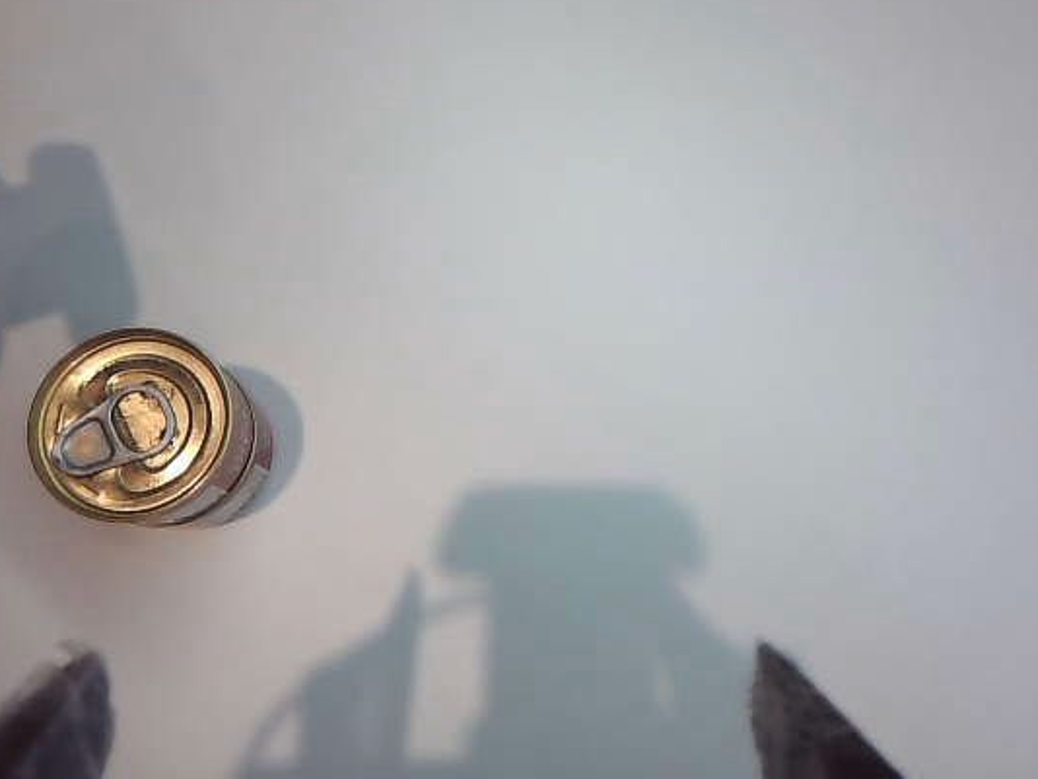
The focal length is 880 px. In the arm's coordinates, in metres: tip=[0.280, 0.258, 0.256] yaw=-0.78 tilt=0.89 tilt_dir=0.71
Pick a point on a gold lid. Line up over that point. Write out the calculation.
Gold lid: pixel (129, 418)
Spot straight below the gripper: (429, 631)
Error right in the picture ≈ -0.087 m
Error up in the picture ≈ 0.056 m
Picture right, in the arm's axes = (cos(yaw), sin(yaw)) = (cos(-0.78), sin(-0.78)) = (0.711, -0.703)
Picture up, in the arm's axes = (-sin(yaw), cos(yaw)) = (0.703, 0.711)
Move = error right * picture right + error up * picture up = -0.087 * (0.711, -0.703) + 0.056 * (0.703, 0.711) = (-0.022, 0.101) m
New position = tip + move = (0.280, 0.258) + (-0.022, 0.101) = (0.258, 0.359) m
Distance to move = sqrt((-0.022)^2 + 0.101^2) = 0.103 m
Lined up before moving (within 0.02 m)? 0.103 >= 0.02, so no
